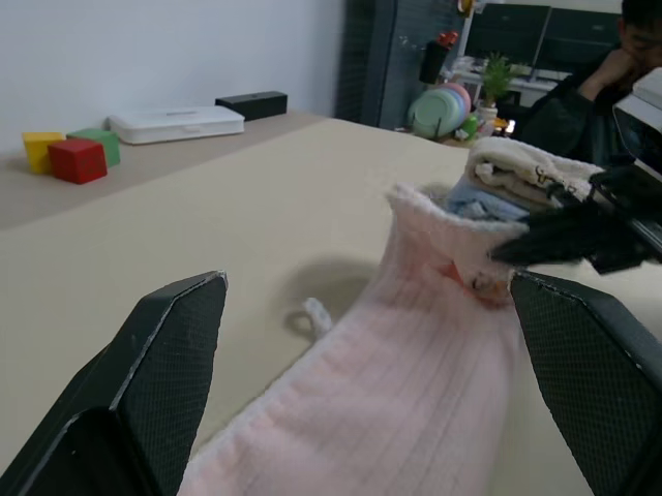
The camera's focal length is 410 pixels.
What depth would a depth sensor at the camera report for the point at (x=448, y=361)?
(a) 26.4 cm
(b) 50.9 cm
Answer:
(a)
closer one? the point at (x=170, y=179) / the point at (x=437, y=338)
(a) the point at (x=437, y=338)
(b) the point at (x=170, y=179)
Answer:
(a)
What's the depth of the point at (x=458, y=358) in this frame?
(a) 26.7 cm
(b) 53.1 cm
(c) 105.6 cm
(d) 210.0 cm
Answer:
(a)
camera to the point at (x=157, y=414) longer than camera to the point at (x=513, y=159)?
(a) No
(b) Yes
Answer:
(a)
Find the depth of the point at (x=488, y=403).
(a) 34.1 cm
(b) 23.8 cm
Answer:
(b)
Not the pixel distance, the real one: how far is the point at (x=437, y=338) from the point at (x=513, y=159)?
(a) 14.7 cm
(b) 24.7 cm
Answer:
(b)
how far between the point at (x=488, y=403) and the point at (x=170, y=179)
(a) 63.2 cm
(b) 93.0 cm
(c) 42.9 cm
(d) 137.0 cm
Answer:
(c)
